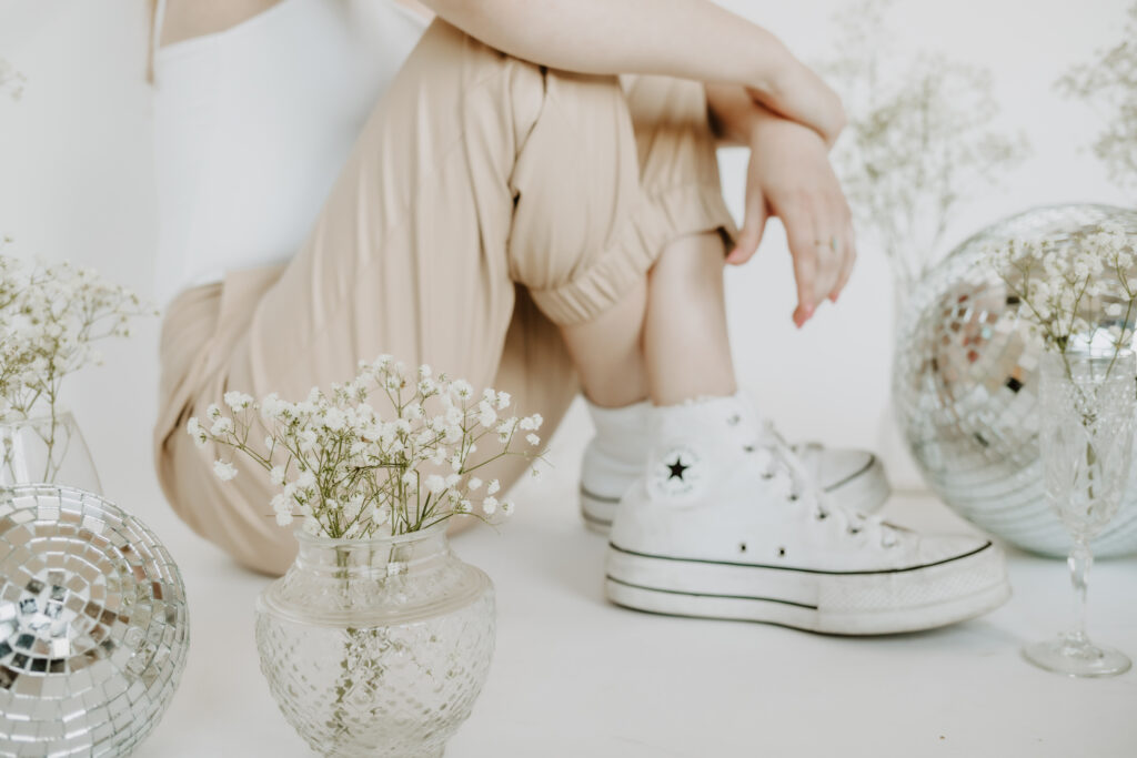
A grasp on the white high-top sneaker at 776,542 requires a jaw opening of about 11.2 cm.
From one end to the other, the white high-top sneaker at 776,542 is roughly 26.9 cm.
In this image, the depth of the beige pants is roughly 111.1 cm.
Along its longest axis, the thick platform sole at 810,590 measures 27.1 cm.
From where the picture was taken, the white high-top sneaker at 776,542 is about 113.8 cm away.
